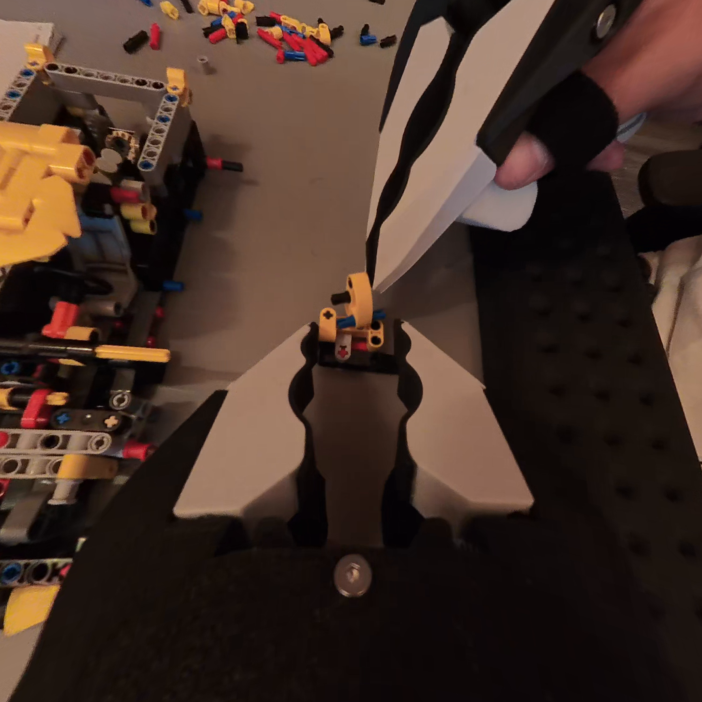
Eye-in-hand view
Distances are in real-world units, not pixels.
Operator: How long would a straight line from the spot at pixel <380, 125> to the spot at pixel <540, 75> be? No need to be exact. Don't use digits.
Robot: Three inches
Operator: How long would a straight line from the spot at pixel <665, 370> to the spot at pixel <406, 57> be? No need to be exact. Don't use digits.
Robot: Eight inches
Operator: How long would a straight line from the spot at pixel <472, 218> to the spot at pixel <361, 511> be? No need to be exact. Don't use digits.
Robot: Five inches
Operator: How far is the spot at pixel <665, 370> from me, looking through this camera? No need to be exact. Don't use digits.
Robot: Six inches
